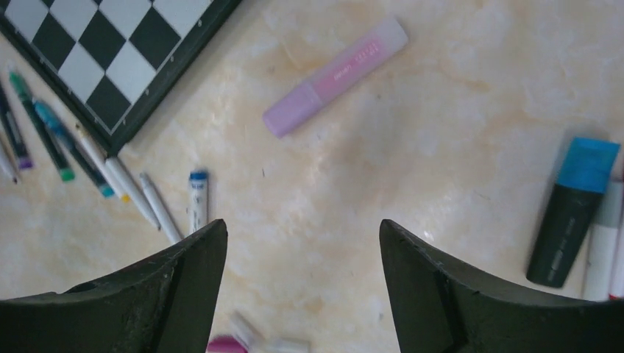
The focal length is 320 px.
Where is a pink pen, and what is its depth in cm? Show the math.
Pixel: (382, 42)
Opposite edges: (268, 127), (401, 27)
Size in pixels = sqrt((401 - 268)^2 + (127 - 27)^2) = 166 px
True size ≈ 11.8 cm
Depth = focal length * true size / size in pixels = 320 * 11.8 / 166 = 22.7 cm
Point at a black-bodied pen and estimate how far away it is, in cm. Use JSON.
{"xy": [18, 84], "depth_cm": 30.6}
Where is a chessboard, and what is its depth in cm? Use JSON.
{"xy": [111, 49], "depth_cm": 25.7}
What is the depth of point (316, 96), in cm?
23.1
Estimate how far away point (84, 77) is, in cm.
26.8
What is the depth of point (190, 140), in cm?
27.9
